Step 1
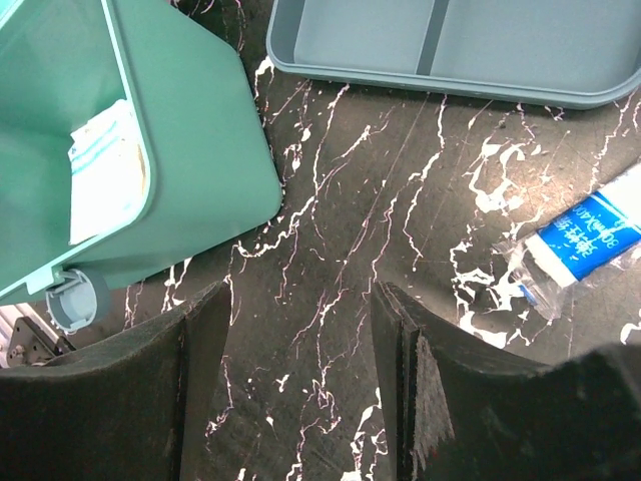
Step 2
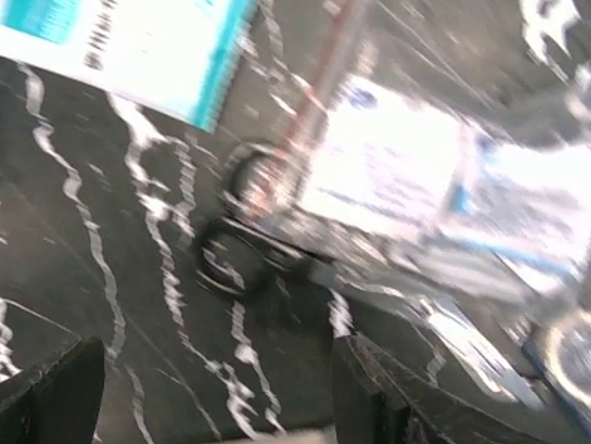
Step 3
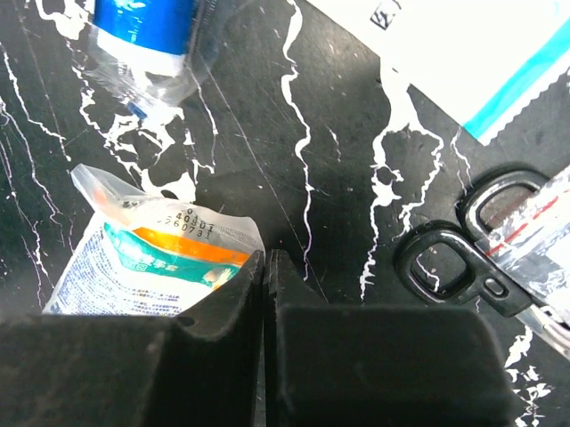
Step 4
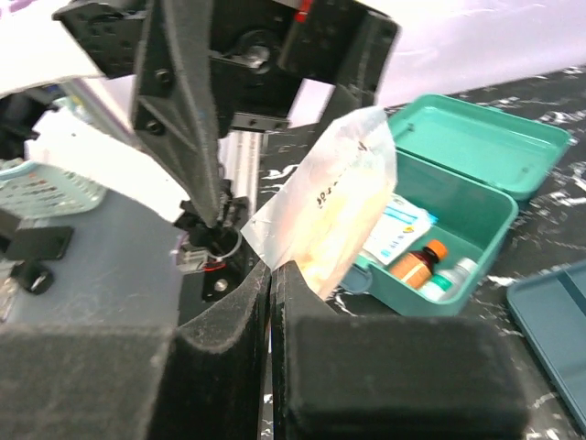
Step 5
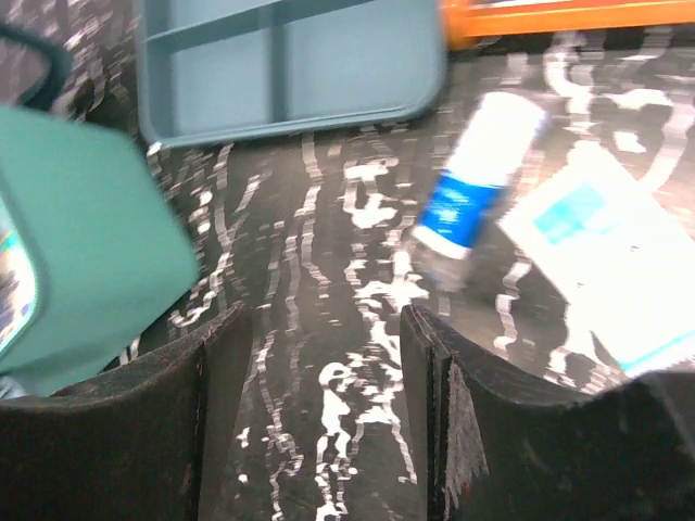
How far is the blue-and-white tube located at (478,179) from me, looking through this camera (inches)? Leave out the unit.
8.3
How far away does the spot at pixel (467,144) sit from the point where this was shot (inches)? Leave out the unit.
8.6
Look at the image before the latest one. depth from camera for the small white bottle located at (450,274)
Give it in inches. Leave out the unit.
17.6
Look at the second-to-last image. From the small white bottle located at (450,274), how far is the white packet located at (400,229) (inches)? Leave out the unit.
3.5
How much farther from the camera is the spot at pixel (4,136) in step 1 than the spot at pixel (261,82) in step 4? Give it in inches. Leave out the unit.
3.9
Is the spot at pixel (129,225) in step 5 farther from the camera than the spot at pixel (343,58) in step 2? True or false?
True
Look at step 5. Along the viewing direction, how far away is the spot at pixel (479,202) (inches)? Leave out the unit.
8.4
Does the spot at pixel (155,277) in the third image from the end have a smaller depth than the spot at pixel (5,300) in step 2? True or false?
True
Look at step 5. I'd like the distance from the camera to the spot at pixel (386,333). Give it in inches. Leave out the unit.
10.6
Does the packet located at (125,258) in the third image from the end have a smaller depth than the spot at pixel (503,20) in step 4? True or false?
True
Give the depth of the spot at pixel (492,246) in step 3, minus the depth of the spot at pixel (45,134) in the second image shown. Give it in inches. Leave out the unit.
-4.3
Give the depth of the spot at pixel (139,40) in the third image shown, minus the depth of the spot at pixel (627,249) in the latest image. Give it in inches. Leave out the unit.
-3.9
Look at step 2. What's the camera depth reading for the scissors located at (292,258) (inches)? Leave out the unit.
8.8
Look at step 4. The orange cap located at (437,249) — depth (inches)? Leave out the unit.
18.8
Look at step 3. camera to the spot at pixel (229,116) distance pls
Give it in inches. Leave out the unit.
5.5
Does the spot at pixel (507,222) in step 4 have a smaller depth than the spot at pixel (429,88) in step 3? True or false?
False
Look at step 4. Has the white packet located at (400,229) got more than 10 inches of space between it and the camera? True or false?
True
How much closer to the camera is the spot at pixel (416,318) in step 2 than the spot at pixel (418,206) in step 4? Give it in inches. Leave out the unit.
12.3
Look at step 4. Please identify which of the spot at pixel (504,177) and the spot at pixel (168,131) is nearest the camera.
spot at pixel (168,131)
